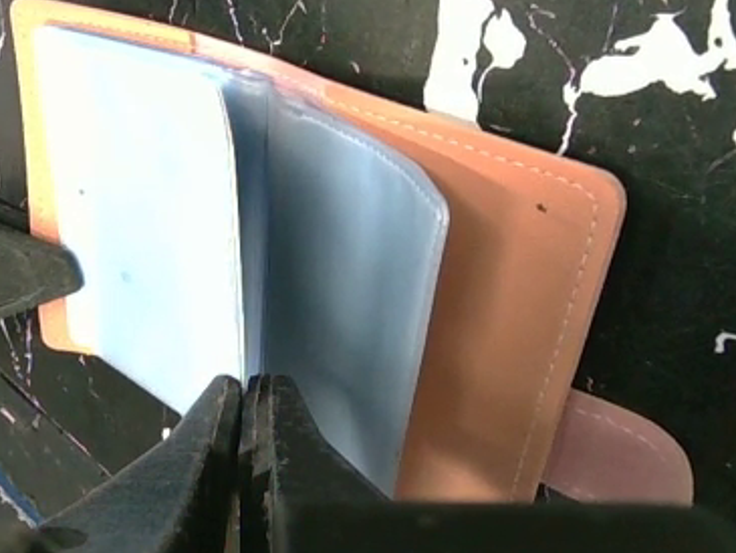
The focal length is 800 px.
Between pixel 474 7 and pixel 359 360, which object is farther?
pixel 359 360

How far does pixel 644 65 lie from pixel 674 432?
0.195 ft

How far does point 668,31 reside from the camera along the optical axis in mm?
116

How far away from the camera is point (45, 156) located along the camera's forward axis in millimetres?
203

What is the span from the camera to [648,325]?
13.2cm

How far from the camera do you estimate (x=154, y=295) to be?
0.195 m

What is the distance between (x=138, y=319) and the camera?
204 mm

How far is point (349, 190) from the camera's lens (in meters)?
0.148

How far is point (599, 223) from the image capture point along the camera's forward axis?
12.5 centimetres

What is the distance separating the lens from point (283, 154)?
158mm

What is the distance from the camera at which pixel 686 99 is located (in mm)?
117

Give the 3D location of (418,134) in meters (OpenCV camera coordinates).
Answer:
(0.008, -0.025, 0.140)

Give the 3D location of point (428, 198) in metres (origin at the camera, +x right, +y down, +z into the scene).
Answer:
(0.010, -0.013, 0.134)

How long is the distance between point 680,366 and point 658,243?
20mm

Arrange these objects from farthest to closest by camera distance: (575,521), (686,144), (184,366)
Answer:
(184,366) → (686,144) → (575,521)

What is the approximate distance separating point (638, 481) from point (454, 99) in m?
0.073

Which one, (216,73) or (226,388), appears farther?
(216,73)

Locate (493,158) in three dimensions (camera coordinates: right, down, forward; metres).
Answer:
(0.020, -0.019, 0.132)

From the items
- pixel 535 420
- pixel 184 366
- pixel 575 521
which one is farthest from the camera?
pixel 184 366

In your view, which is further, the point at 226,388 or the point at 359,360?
the point at 359,360

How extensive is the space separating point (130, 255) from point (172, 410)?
2.24 inches

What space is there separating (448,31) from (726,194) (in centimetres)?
5.1

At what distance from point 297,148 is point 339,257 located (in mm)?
23
